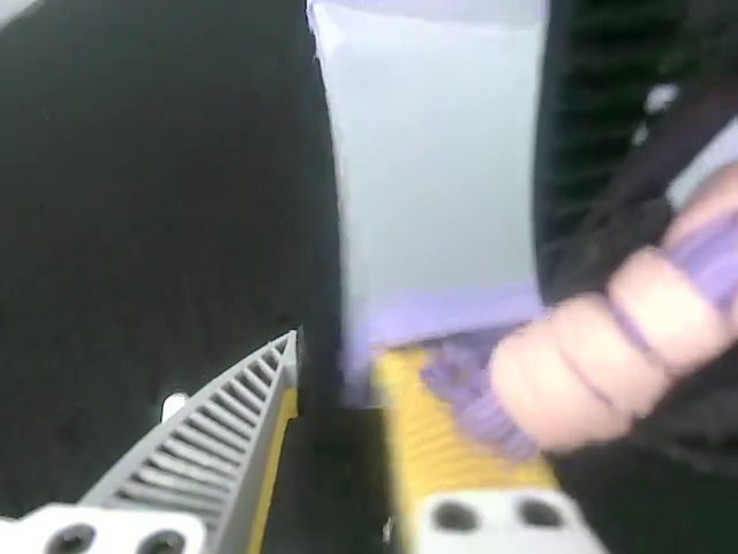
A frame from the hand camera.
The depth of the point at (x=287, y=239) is 27 centimeters.
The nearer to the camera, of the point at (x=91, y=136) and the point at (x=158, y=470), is the point at (x=158, y=470).
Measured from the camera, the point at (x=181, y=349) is 25 centimeters away.
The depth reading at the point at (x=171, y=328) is 26 centimeters.
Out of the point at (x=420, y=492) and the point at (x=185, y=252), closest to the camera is the point at (x=420, y=492).
